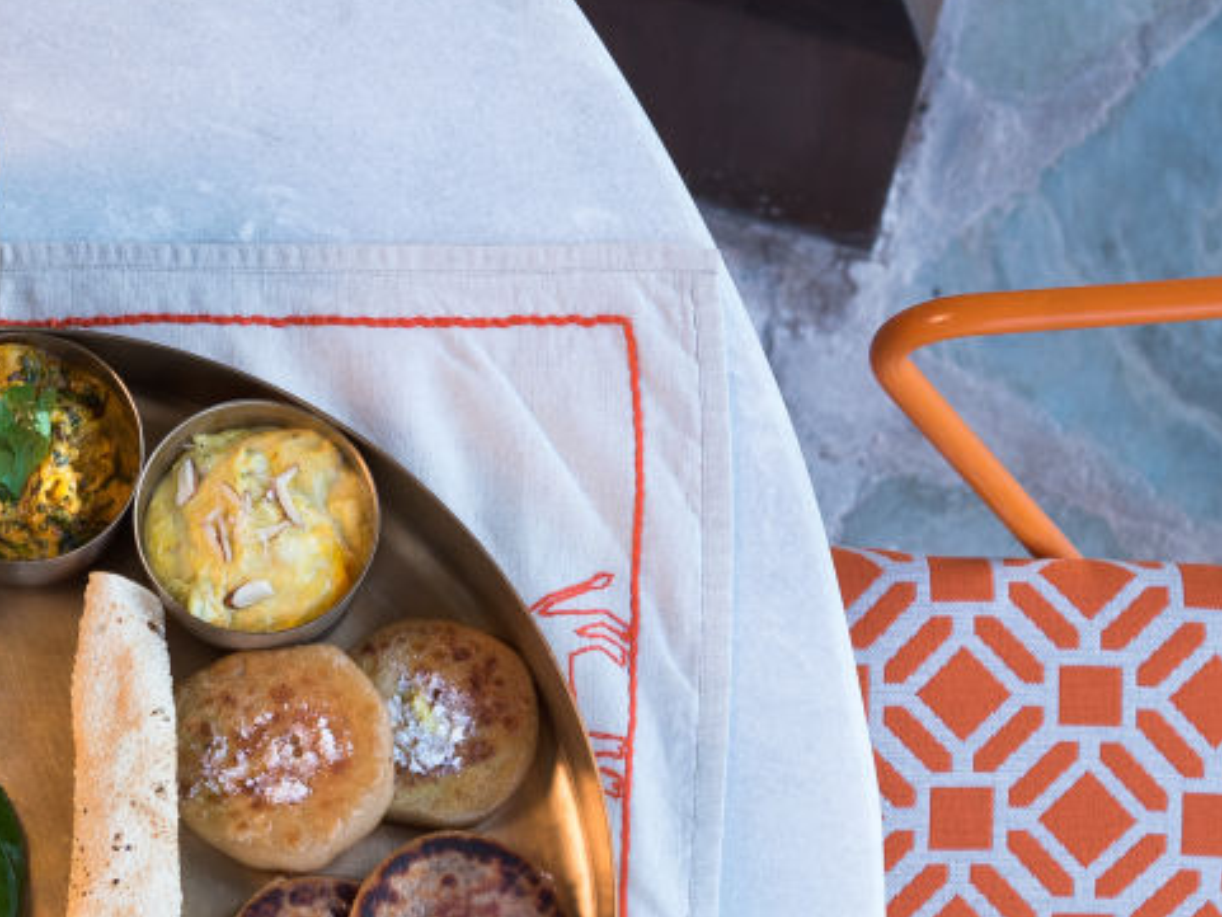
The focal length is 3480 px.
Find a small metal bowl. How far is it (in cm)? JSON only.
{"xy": [115, 415], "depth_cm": 103.9}
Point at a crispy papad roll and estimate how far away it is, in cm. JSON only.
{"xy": [118, 887], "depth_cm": 101.9}
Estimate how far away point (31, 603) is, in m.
1.057
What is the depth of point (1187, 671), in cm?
127.7
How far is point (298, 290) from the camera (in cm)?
108.0
